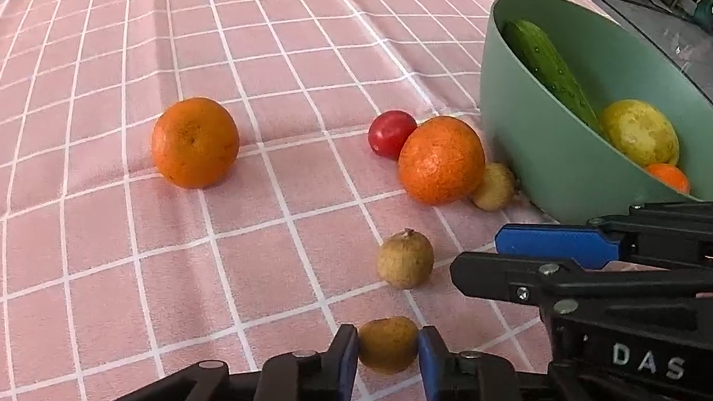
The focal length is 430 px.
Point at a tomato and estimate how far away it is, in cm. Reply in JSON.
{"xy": [390, 132], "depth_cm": 22.7}
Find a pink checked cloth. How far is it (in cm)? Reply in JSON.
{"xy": [105, 225], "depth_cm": 17.4}
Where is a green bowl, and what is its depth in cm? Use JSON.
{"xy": [557, 173], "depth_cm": 20.1}
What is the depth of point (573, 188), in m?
0.20
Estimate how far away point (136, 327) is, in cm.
15.5
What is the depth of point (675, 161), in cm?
24.3
